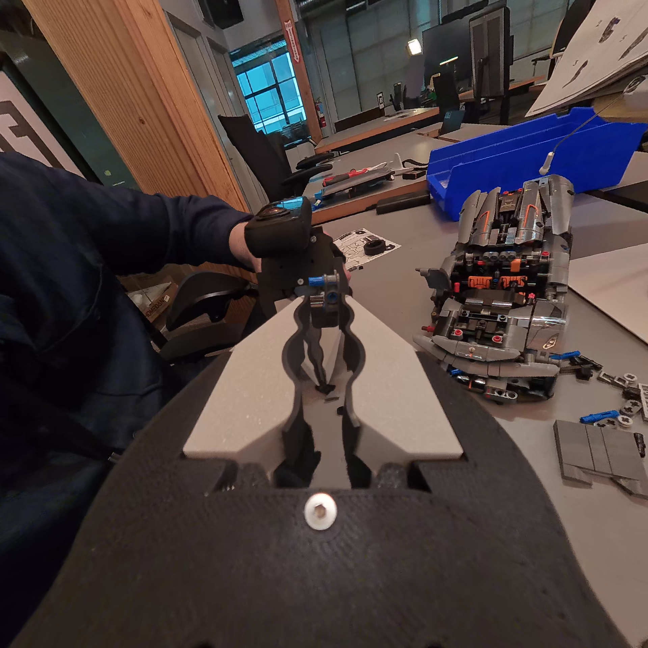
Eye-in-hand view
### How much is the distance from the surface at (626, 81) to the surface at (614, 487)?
It comes to 337 millimetres.

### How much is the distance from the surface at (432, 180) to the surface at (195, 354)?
It comes to 671 millimetres.

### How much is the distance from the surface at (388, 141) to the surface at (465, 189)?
It comes to 1356 millimetres.

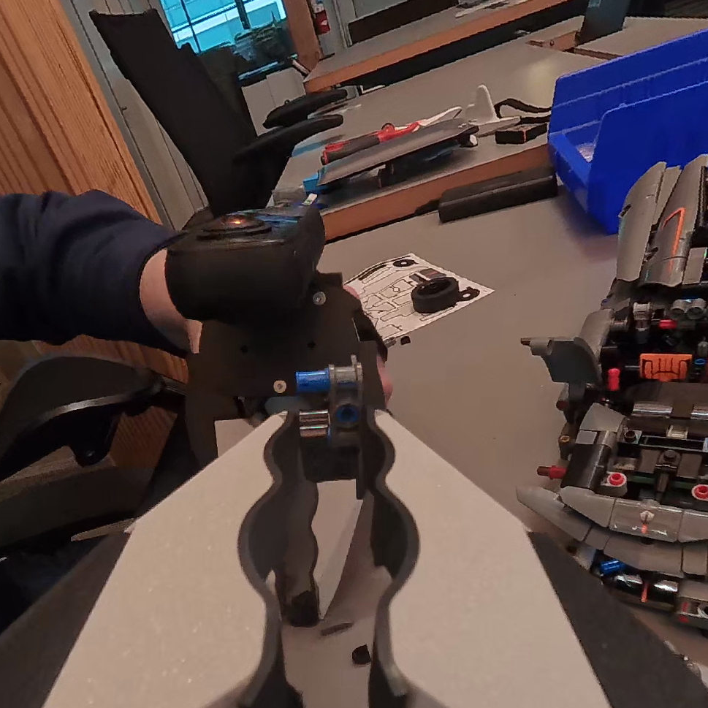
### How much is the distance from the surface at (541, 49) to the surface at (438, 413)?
It comes to 1349 millimetres.

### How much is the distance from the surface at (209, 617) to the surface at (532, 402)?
It comes to 338 millimetres.

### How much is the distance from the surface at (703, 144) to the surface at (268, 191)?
It comes to 1013 millimetres.

